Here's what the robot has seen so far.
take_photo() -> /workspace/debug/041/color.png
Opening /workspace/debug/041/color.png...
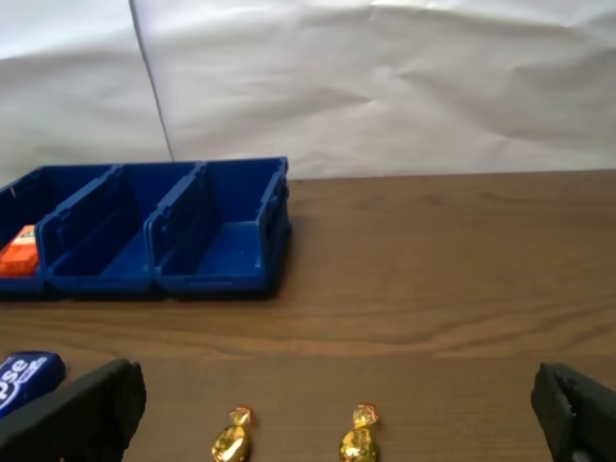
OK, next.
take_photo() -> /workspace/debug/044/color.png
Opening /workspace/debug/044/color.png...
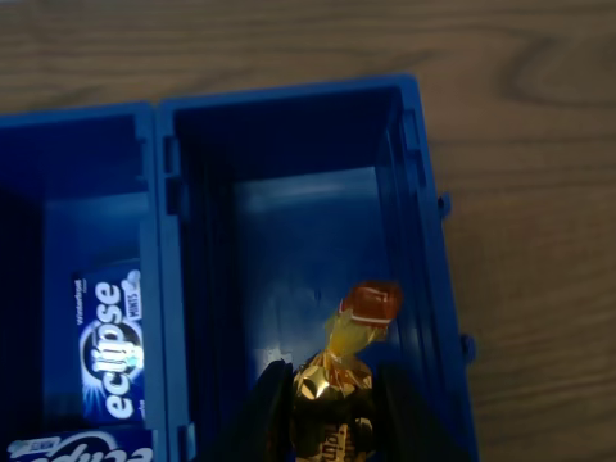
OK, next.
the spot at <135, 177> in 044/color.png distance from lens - 218mm.
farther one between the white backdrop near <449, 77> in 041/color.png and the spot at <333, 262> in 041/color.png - The white backdrop near <449, 77> in 041/color.png.
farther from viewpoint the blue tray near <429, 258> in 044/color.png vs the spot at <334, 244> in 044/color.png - The spot at <334, 244> in 044/color.png.
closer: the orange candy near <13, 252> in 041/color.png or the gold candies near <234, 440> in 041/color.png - The gold candies.
